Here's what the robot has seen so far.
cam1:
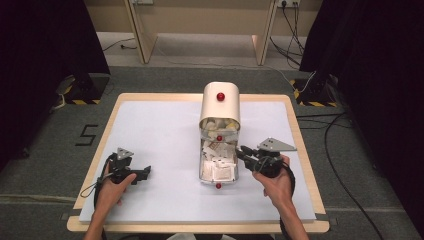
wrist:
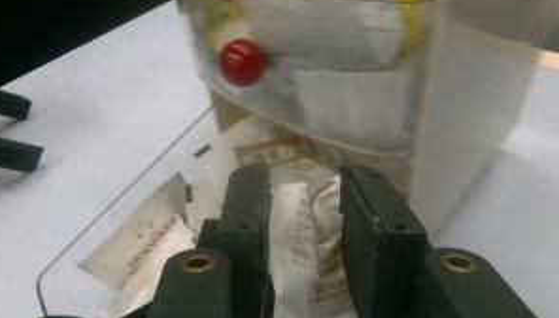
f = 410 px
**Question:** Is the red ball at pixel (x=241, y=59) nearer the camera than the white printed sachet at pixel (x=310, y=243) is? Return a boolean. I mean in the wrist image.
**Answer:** false

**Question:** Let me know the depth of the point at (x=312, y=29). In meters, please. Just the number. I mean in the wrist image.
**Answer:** 0.134

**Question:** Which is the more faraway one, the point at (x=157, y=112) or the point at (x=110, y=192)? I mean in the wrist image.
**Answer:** point at (x=157, y=112)

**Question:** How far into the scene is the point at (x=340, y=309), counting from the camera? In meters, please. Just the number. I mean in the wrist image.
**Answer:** 0.090

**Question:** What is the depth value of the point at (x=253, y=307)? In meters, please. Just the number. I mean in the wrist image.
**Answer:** 0.079

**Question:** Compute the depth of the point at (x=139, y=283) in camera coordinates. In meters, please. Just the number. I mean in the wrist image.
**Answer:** 0.207

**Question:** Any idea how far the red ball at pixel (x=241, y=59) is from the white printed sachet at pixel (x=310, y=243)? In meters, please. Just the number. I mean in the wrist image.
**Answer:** 0.079

